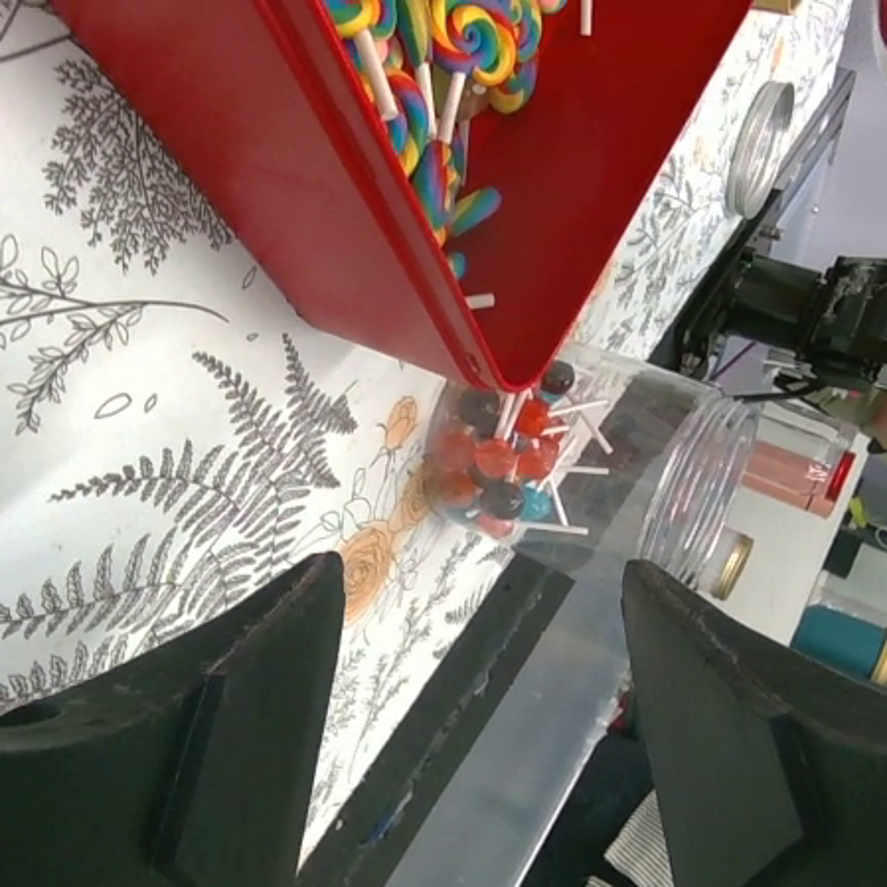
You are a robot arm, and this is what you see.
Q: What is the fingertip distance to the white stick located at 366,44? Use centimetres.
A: The white stick located at 366,44 lies roughly 11 cm from the fingertips.
